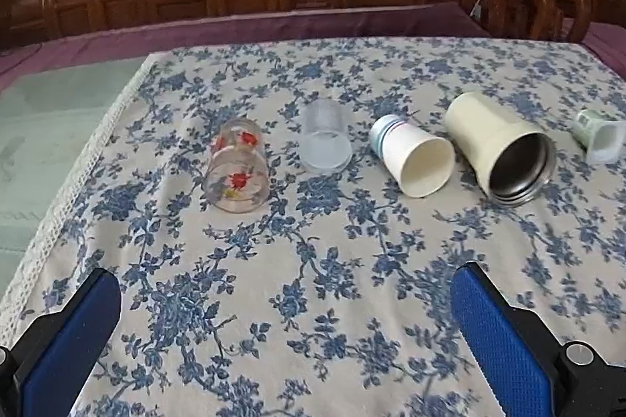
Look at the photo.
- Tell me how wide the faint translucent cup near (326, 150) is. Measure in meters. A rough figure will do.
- roughly 0.05 meters
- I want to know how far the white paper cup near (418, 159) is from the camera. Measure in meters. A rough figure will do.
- roughly 0.41 meters
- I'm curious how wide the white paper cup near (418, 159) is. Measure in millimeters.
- roughly 59 millimeters
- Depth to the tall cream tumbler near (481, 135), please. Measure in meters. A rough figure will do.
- roughly 0.40 meters
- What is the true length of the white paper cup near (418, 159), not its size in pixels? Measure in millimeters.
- roughly 99 millimeters
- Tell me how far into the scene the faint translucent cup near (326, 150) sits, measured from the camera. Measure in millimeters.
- roughly 456 millimeters
